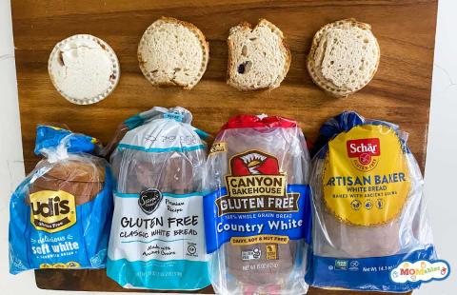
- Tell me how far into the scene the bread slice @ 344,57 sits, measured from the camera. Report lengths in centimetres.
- The depth is 76.2cm.
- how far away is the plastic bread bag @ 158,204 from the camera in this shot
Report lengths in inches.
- About 29.3in from the camera.
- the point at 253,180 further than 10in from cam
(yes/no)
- Yes.
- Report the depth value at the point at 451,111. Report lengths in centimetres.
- Its depth is about 80.2cm.
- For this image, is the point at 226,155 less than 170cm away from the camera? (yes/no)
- Yes.
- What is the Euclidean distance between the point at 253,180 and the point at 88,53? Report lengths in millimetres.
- It's about 266mm.
